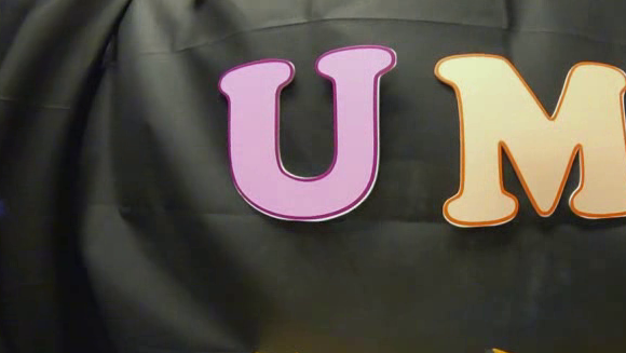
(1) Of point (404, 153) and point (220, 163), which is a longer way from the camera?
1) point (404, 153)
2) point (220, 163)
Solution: 2)
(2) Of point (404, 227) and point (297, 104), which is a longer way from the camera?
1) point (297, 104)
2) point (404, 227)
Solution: 1)
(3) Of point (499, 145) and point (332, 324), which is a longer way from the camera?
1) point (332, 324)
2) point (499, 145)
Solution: 1)
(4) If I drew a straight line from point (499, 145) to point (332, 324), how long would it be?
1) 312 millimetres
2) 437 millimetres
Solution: 2)
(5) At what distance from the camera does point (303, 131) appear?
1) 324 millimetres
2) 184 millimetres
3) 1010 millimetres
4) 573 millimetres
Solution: 4)
